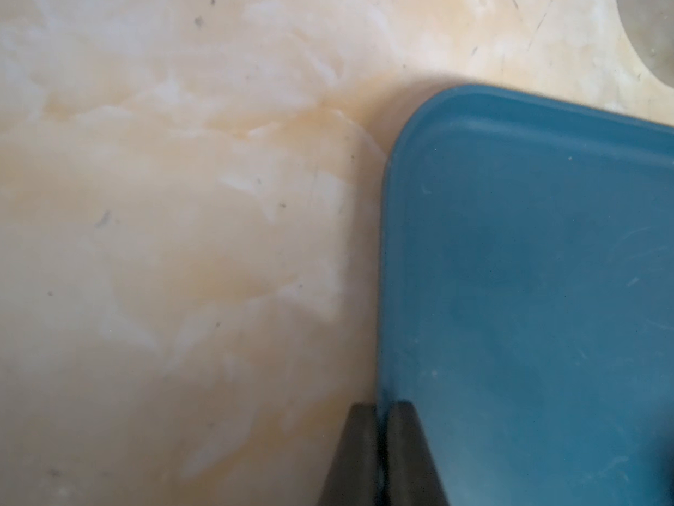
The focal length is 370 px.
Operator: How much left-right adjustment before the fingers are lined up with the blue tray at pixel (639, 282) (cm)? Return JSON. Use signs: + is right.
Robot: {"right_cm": 10}
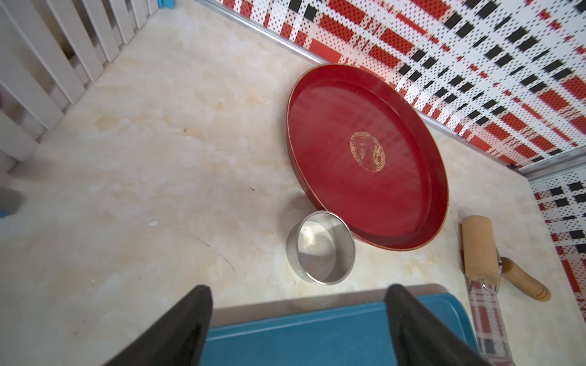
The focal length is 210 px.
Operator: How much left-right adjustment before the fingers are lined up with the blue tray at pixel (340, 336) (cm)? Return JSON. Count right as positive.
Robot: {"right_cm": 5}
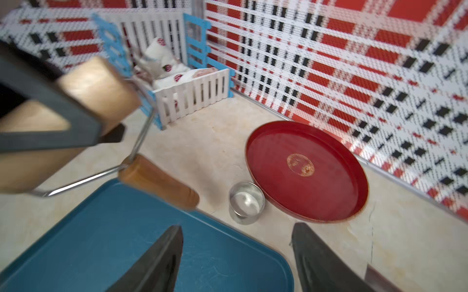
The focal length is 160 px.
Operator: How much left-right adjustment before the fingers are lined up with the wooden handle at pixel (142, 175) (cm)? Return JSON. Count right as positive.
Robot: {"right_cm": -8}
